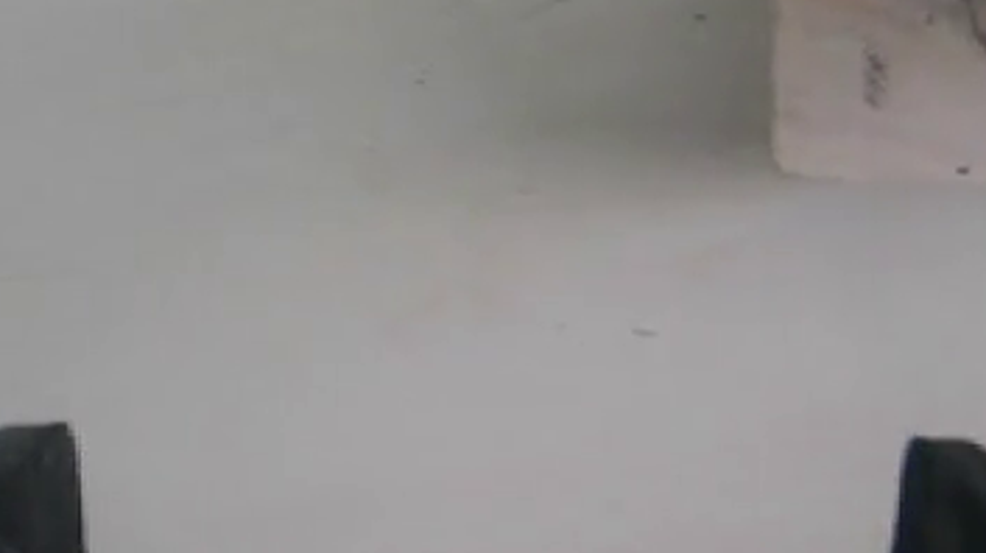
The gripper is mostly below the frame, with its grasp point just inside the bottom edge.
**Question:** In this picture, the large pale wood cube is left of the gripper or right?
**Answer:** right

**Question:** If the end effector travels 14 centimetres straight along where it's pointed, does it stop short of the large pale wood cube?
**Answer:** no

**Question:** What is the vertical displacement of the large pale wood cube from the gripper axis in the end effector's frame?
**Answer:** up by 2.3 centimetres

